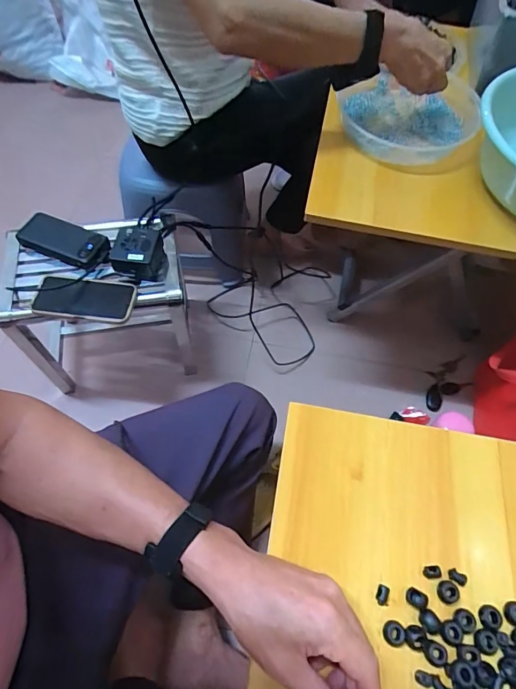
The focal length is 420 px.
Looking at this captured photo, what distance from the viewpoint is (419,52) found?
54.9 centimetres

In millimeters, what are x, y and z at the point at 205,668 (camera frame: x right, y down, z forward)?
(-80, 497, 641)

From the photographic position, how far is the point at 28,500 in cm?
35.6

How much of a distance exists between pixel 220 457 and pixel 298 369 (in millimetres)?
432

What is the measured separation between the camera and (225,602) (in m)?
0.315

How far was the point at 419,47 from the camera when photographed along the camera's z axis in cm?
54.1

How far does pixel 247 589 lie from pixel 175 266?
34.39 inches

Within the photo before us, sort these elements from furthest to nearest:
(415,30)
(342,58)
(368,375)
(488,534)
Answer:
1. (368,375)
2. (342,58)
3. (415,30)
4. (488,534)

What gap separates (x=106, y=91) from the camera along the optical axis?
1399 millimetres

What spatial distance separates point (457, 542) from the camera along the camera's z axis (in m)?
0.385

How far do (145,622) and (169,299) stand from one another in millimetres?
525

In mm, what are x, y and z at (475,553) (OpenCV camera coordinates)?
(198, 190, 380)

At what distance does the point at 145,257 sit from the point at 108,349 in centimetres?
36.4

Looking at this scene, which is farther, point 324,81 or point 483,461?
point 324,81

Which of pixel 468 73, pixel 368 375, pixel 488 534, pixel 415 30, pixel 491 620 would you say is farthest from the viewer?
pixel 368 375

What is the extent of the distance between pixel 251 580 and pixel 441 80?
680mm

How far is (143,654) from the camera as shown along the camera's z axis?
0.632 m

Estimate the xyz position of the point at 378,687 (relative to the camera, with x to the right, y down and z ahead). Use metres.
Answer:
(0.082, 0.234, 0.285)

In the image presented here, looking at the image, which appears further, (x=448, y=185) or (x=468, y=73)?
(x=468, y=73)

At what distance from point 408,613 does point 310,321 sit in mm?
754

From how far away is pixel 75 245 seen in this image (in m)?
0.740

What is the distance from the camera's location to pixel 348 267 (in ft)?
3.684

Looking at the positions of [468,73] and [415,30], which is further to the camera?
[468,73]
